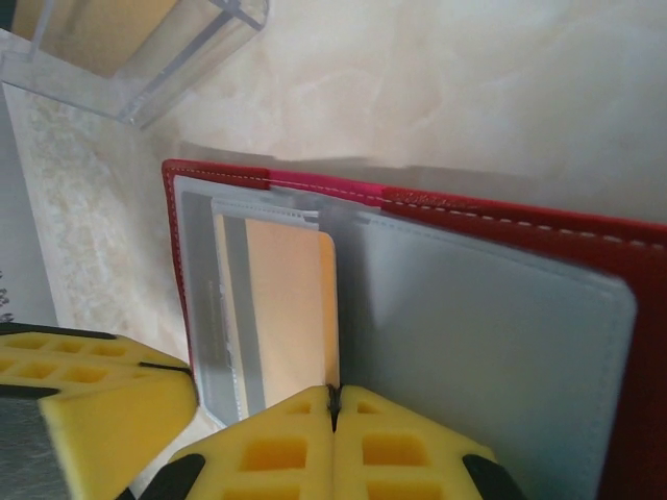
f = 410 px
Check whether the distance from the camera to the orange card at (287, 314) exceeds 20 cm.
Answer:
nope
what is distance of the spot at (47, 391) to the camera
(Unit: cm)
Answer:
Maybe 10.1 cm.
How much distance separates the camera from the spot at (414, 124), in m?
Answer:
Depth: 0.081 m.
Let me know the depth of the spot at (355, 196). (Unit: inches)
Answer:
The depth is 3.6 in.
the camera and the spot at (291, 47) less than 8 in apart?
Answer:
yep
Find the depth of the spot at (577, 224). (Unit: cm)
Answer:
Looks like 6.1 cm.
